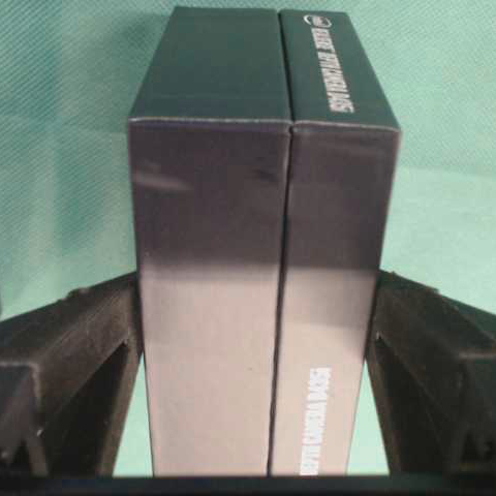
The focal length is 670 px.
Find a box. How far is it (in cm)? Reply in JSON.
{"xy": [211, 118], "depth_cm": 12.6}
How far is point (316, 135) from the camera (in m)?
0.128
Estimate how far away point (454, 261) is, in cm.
26.6
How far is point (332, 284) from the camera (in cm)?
14.5
